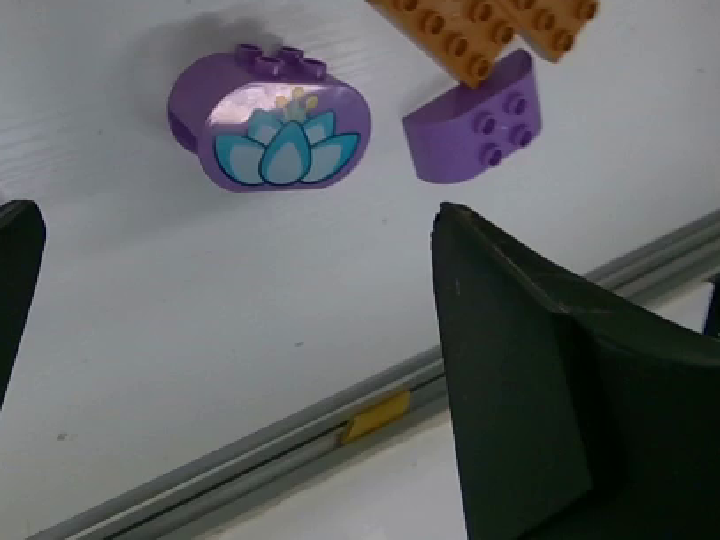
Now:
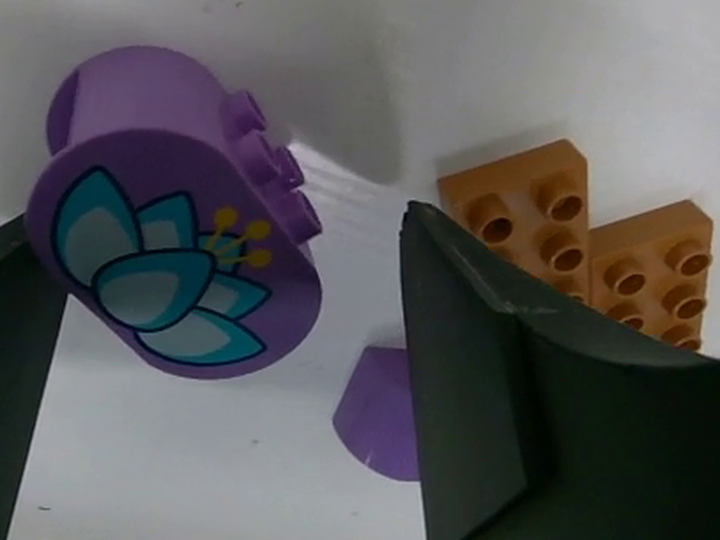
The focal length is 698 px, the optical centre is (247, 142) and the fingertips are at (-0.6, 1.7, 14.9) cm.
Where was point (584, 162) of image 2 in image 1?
out of view
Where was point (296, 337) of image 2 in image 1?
[366, 117]
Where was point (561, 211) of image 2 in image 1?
out of view
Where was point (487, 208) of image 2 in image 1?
out of view
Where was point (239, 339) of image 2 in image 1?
[344, 141]
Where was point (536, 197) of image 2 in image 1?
out of view
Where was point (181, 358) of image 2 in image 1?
[329, 174]
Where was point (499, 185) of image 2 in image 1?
out of view
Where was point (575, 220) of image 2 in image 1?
out of view
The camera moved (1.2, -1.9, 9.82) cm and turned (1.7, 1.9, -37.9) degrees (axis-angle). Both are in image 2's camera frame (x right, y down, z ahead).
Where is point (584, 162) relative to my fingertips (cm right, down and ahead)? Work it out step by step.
Same point in image 1: out of view, so can't triangulate
Estimated depth ≈ 15.5 cm
Right of the camera = (x - centre x) · depth / focal length = (584 - 247) · 15.5 / 698 = 7.5 cm
Down from the camera = (y - centre y) · depth / focal length = (162 - 142) · 15.5 / 698 = 0.4 cm
From the fingertips = (right, down, depth) - fingertips = (7.5, 0.4, 15.5) - (-0.6, 1.7, 14.9) = (8.1, -1.3, 0.6) cm
If I closed now, would that point be between the fingertips? no
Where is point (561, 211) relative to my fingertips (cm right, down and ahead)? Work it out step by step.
Same point in image 1: out of view, so can't triangulate
Estimated depth ≈ 15.8 cm
Right of the camera = (x - centre x) · depth / focal length = (561 - 247) · 15.8 / 698 = 7.1 cm
Down from the camera = (y - centre y) · depth / focal length = (211 - 142) · 15.8 / 698 = 1.6 cm
From the fingertips = (right, down, depth) - fingertips = (7.1, 1.6, 15.8) - (-0.6, 1.7, 14.9) = (7.7, -0.1, 0.9) cm
If I closed now, would that point be between the fingertips? no
